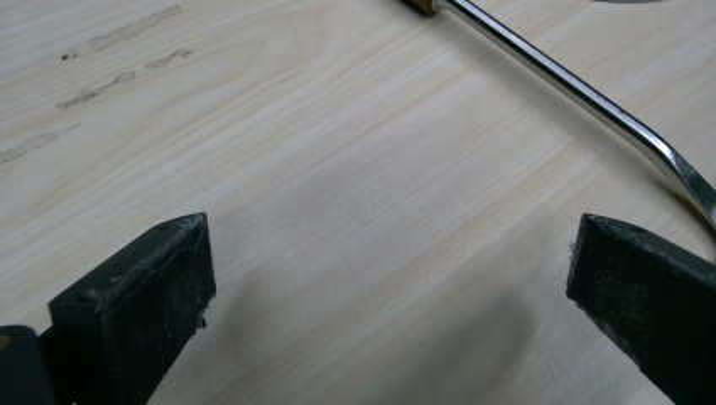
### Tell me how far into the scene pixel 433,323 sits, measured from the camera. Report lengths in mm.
103 millimeters

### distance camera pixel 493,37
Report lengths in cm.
14.1 centimeters

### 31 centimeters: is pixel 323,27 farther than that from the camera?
nope

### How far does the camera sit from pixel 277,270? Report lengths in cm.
10.9 centimeters

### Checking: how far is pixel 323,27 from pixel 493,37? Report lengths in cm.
6.9 centimeters

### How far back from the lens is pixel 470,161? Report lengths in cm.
12.5 centimeters

